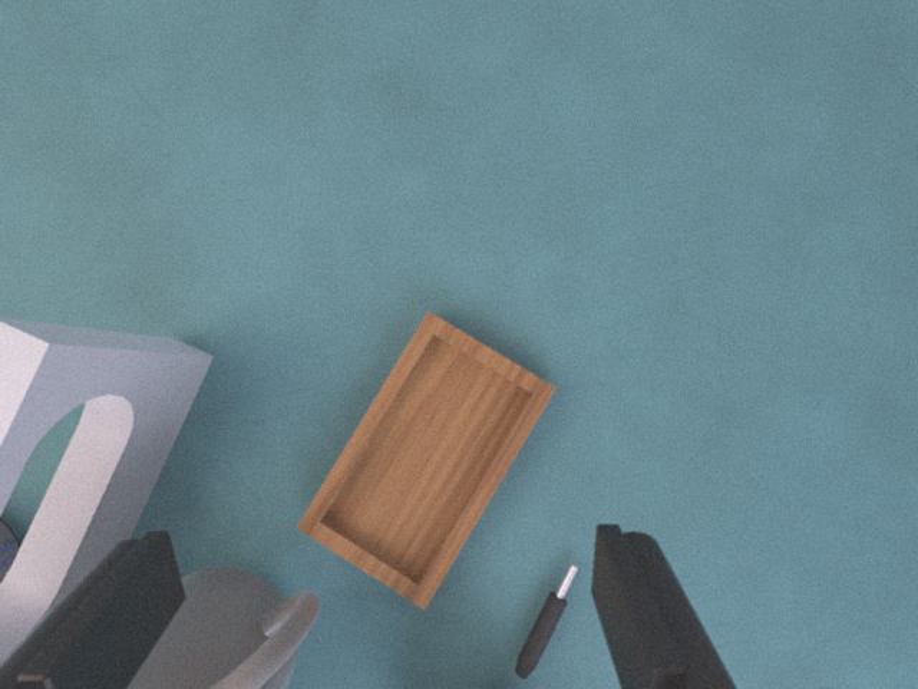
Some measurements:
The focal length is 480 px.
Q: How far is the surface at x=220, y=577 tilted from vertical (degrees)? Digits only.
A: 3
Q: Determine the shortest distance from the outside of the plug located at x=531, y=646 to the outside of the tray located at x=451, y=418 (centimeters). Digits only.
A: 5
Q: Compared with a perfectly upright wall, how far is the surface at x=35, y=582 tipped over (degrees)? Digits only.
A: 83
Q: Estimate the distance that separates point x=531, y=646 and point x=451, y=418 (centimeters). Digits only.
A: 12
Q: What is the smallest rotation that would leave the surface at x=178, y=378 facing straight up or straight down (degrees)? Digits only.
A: 90
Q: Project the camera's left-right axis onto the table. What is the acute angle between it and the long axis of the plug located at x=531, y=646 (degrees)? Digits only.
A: 62
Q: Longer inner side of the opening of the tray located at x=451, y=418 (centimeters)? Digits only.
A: 11
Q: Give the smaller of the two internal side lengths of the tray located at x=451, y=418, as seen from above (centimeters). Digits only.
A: 6
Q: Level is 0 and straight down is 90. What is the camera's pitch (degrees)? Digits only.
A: 86
